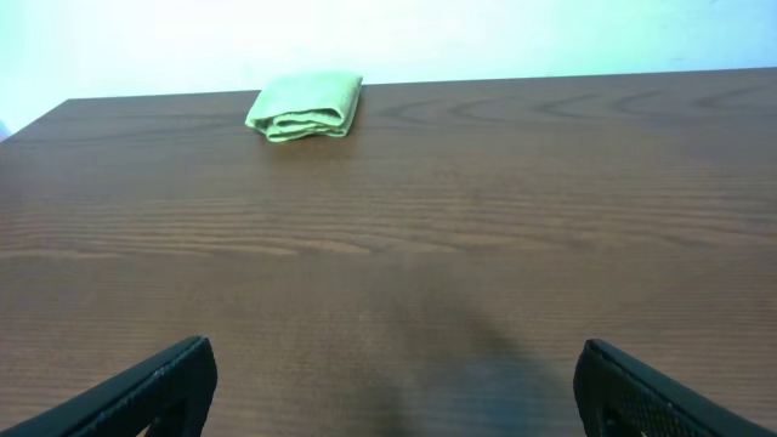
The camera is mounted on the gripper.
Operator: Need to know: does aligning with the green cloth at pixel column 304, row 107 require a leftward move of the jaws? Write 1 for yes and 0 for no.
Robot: 1
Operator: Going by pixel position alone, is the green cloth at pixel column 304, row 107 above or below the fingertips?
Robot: above
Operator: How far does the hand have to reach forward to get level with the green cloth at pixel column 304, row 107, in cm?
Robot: approx. 39.1 cm
